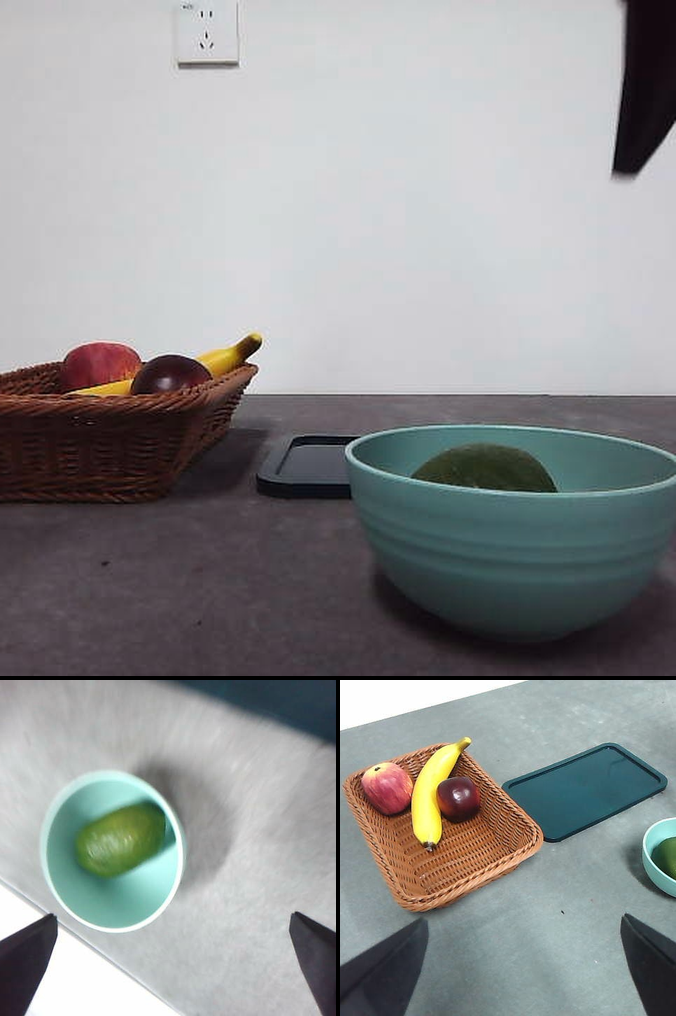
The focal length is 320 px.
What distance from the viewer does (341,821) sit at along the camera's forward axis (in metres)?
0.539

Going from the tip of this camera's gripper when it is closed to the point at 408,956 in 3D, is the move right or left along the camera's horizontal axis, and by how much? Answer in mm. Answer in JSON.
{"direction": "left", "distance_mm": 40}

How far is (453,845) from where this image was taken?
1.564 ft

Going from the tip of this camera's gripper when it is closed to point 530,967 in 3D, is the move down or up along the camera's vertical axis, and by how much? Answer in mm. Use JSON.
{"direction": "down", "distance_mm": 107}

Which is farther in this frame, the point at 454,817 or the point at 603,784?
the point at 603,784

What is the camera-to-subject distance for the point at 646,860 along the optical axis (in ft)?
1.345

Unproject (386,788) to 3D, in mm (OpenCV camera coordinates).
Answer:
(-177, -86, 477)

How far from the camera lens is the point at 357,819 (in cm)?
44.8

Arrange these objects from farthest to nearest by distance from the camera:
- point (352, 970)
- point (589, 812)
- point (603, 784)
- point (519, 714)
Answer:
point (519, 714), point (603, 784), point (589, 812), point (352, 970)

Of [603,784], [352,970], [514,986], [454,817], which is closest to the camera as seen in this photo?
[352,970]

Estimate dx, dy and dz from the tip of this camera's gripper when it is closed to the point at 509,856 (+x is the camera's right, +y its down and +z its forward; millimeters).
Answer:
(-7, -19, 266)

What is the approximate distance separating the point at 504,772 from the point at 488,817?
0.149 metres

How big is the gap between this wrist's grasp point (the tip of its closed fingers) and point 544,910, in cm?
29.3

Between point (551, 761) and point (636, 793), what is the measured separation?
17.5cm

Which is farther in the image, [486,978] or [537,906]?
[537,906]

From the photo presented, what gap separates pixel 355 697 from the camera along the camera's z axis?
0.710m

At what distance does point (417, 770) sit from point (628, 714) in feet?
1.637

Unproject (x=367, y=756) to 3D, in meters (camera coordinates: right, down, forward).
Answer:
(-0.284, -0.186, 0.662)

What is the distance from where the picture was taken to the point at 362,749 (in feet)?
2.226

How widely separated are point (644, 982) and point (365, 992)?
0.082 meters

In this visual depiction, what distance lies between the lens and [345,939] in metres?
0.400

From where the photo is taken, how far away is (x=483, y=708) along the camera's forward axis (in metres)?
0.777

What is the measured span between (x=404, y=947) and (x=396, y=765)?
44.6 centimetres

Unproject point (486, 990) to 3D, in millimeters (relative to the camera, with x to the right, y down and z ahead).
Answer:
(-23, 156, 349)

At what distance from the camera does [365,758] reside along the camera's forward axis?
0.656 m

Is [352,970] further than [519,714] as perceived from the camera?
No

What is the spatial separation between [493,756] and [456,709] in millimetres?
226
